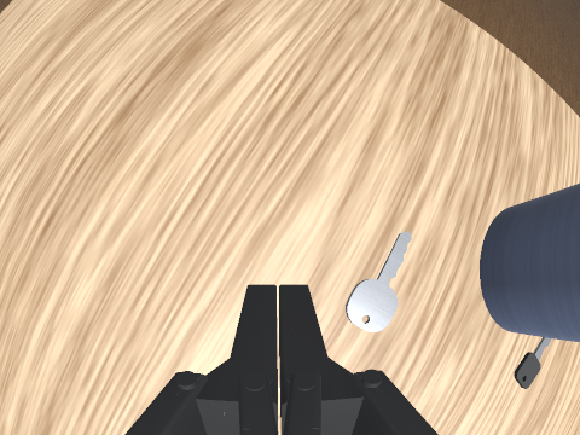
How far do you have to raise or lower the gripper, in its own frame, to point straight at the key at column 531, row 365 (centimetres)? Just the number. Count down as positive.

6.6

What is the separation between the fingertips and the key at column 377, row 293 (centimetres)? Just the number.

5.7

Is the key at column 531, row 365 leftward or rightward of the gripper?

right

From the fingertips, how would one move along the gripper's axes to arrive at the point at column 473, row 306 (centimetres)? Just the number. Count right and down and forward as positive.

10.7, 2.7, 2.7

